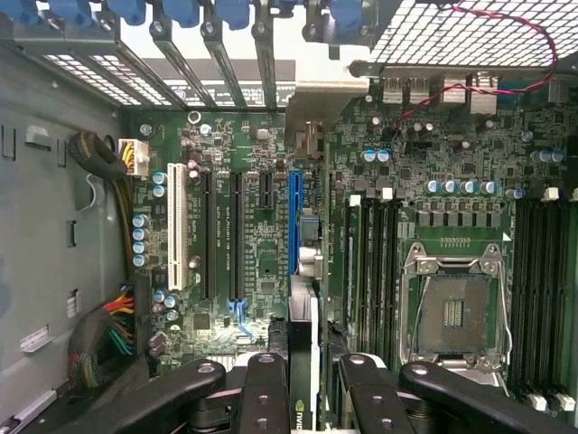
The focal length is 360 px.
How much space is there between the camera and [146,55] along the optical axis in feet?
0.519

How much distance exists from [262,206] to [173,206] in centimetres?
6.0

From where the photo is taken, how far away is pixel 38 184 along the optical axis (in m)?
0.167

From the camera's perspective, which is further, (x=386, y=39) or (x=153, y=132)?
(x=153, y=132)

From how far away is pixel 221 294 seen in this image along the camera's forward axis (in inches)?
10.04

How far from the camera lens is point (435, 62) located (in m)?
0.210

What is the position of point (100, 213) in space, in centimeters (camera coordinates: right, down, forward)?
(-11.8, -0.5, 22.3)

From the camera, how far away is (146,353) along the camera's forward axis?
246mm

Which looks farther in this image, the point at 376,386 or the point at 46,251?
the point at 46,251

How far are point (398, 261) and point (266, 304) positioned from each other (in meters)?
0.100

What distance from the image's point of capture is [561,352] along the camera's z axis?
0.259 m

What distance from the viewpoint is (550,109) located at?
253mm

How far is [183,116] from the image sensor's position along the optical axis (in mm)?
249

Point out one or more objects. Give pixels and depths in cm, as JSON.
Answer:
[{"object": "empty square processor socket", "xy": [452, 312], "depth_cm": 25.7}, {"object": "gpu", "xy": [302, 325], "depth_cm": 13.1}, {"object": "green motherboard", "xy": [253, 271], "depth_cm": 25.5}]

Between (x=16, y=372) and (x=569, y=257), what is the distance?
0.344 metres

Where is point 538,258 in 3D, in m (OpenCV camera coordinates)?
(0.184, 0.027, 0.258)

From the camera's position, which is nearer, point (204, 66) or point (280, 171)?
point (204, 66)

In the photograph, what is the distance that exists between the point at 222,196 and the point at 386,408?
0.195m
